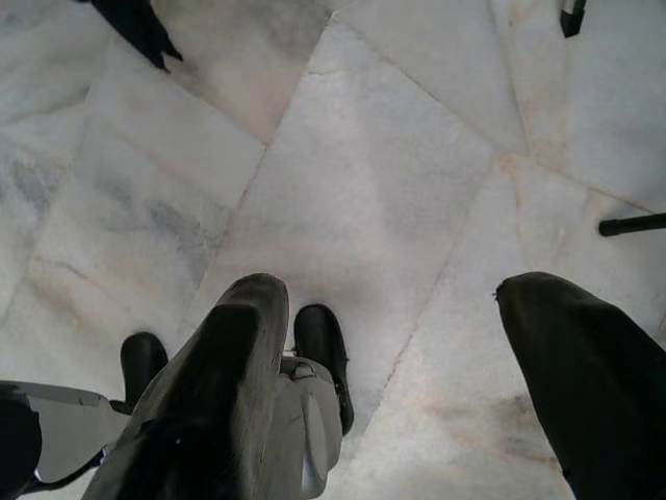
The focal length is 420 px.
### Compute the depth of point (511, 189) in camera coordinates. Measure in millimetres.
645 millimetres, roughly.

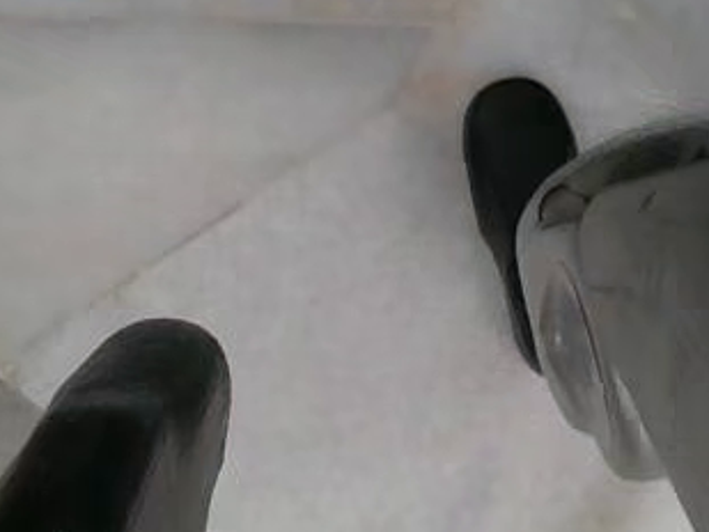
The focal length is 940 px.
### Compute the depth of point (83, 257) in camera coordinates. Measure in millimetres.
643 millimetres, roughly.

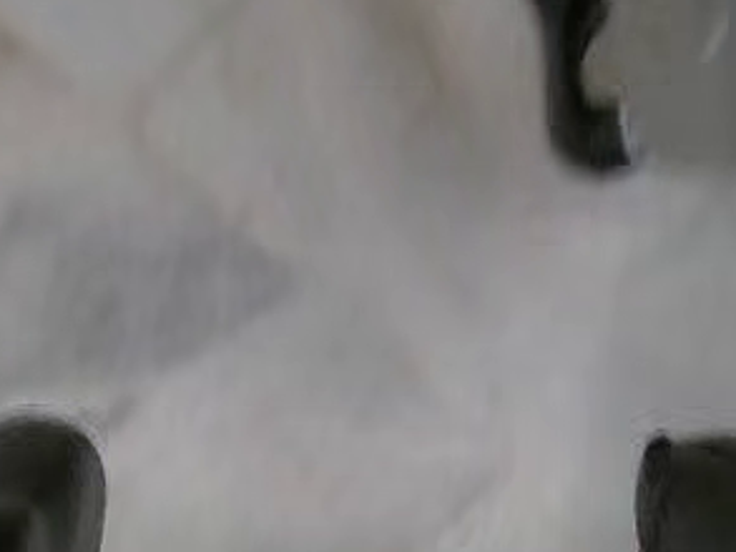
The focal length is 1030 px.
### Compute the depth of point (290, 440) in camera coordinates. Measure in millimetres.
647 millimetres, roughly.

